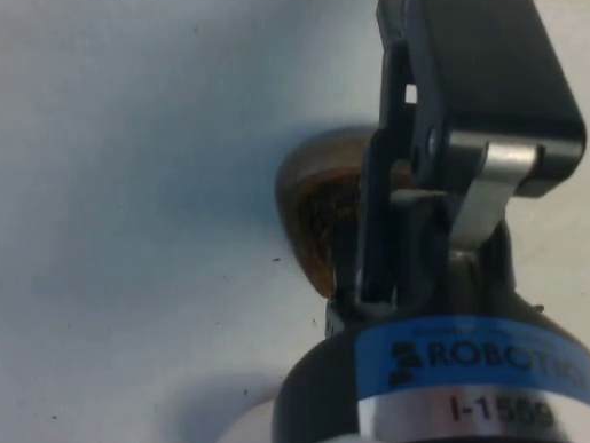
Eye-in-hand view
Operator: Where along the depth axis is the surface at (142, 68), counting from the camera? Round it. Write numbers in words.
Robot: twenty-six centimetres
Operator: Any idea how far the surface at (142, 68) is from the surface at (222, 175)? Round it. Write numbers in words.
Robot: six centimetres
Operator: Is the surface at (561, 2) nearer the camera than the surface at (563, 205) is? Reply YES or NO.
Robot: YES
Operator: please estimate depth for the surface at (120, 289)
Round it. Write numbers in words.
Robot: thirty-four centimetres
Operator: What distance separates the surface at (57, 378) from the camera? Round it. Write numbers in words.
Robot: thirty-nine centimetres
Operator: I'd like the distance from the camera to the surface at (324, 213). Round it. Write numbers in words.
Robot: thirty centimetres
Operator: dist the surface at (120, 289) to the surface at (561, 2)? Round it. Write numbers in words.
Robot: twenty-three centimetres
